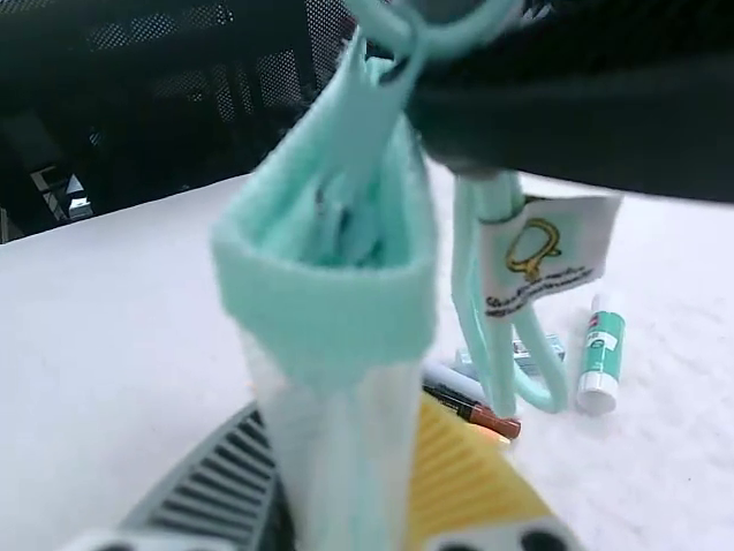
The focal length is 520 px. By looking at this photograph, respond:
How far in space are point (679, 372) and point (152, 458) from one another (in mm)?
287

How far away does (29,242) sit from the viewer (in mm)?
421

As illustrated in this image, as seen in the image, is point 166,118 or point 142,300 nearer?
point 142,300

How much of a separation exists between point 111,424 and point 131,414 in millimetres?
11

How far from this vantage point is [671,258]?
0.353 m

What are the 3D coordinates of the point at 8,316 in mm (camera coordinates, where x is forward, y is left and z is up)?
(361, 248, -28)

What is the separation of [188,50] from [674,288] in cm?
47.4

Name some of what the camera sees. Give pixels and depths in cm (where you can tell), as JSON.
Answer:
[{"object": "pouch", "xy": [331, 297]}, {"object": "table", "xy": [101, 333], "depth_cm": 34.2}]

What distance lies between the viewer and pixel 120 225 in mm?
431

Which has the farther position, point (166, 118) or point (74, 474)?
point (166, 118)

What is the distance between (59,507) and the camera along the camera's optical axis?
257 millimetres

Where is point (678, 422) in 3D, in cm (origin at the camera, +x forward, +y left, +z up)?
(26.5, -15.8, -7.5)

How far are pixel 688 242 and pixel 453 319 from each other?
7.10 inches

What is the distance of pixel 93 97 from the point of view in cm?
52.5

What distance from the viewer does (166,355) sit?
0.325 metres

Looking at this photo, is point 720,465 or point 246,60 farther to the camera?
point 246,60

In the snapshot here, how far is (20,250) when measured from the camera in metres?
0.414

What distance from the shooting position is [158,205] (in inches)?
17.66
